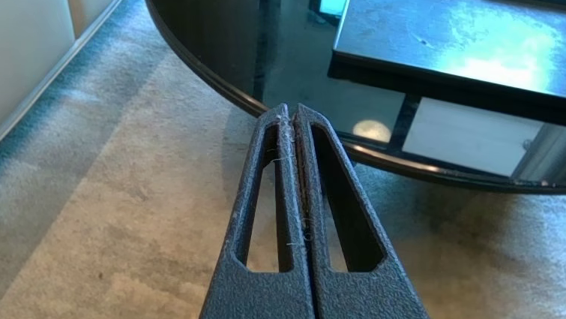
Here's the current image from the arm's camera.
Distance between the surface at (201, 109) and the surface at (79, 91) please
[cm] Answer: 31.1 cm
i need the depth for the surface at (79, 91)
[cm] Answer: 117.8 cm
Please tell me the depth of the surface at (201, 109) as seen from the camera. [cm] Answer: 116.9 cm
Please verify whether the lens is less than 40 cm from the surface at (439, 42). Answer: nope
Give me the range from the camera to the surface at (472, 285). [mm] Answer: 924 mm
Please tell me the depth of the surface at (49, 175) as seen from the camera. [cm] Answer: 100.8 cm
